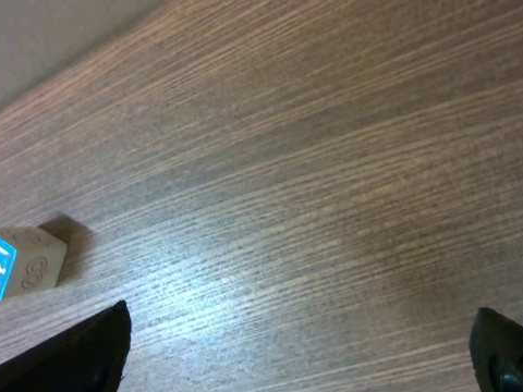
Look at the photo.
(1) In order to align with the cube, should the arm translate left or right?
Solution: Left.
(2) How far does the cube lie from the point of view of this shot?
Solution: Approximately 177 millimeters.
